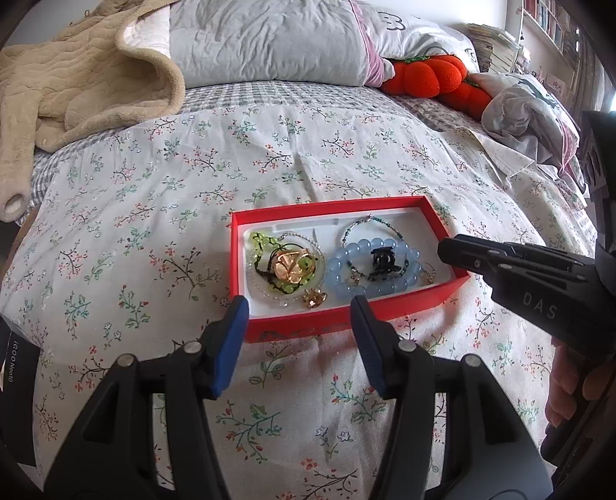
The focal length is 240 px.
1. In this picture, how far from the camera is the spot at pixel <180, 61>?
43.4 cm
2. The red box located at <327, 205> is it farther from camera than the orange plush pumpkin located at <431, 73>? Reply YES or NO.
NO
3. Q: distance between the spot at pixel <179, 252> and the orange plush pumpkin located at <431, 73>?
81.4 cm
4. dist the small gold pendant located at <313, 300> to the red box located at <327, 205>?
7.8 cm
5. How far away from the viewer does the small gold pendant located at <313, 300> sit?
15.9 cm
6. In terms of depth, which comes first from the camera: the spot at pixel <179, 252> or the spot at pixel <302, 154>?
the spot at pixel <179, 252>
